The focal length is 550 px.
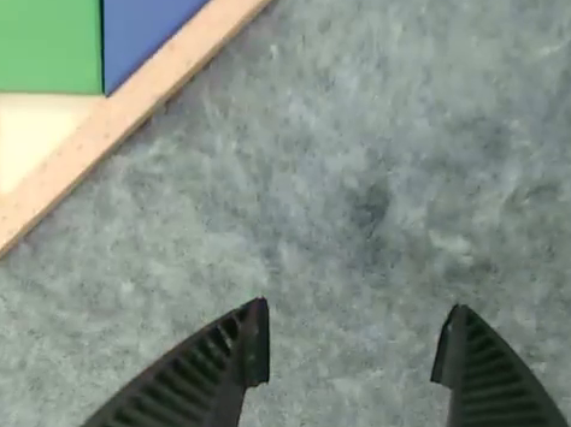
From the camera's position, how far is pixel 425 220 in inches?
6.83

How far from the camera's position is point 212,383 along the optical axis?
0.099 m

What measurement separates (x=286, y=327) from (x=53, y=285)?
7.4 cm

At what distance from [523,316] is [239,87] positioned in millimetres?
118

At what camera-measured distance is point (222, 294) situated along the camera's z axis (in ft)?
0.571

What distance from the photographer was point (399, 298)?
0.176 metres

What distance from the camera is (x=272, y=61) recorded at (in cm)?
16.7

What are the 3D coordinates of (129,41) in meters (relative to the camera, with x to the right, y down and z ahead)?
(-0.044, -0.049, 0.157)

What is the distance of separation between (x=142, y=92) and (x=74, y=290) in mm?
66

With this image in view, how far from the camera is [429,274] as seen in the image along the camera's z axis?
176 mm

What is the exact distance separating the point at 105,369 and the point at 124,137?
7.4cm

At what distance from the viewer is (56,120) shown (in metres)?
0.163

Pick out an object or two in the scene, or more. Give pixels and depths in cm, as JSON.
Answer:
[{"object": "green square", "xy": [33, 22], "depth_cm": 15.6}]

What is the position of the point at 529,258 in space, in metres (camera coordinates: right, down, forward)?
(0.079, 0.015, 0.178)

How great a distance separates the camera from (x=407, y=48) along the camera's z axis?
0.168 meters
